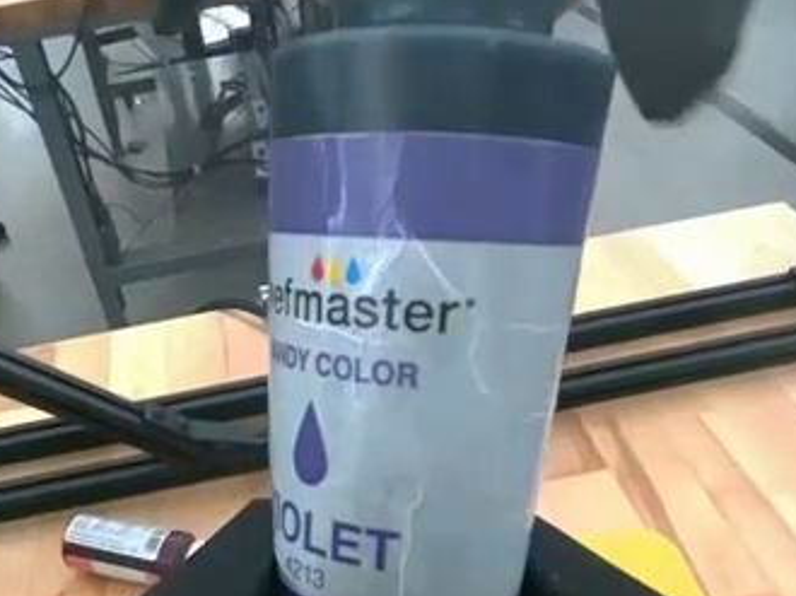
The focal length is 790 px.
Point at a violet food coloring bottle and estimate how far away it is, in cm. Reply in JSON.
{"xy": [425, 399], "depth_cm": 7.3}
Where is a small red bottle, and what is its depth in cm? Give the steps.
Pixel: (124, 544)
Endpoints: (121, 581), (132, 521)
Apparent span = √((132 − 121)² + (581 − 521)²) = 61 px
Real span ≈ 3.6 cm
Distance = focal length × real span ÷ apparent span = 790 × 3.6 ÷ 61 = 46.6 cm
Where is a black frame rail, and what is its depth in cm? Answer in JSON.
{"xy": [25, 399], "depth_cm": 47.0}
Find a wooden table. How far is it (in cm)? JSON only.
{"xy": [794, 474], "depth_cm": 48.6}
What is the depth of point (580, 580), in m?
0.080
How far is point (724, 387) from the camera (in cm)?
54.7
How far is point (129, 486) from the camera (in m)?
0.532
